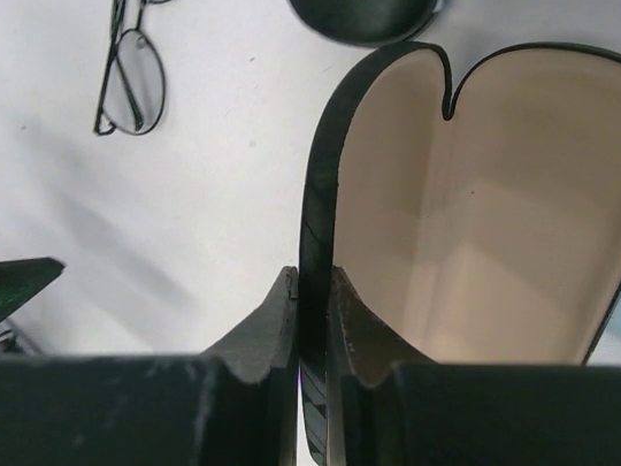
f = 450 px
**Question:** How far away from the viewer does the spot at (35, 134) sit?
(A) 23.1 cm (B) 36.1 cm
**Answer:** B

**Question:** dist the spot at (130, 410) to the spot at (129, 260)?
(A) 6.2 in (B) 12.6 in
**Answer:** B

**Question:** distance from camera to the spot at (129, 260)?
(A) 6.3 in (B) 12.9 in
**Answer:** B

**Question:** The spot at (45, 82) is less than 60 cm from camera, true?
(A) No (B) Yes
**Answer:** B

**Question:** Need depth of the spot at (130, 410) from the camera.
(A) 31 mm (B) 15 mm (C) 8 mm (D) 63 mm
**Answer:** A

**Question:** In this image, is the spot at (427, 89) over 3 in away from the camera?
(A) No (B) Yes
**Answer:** B

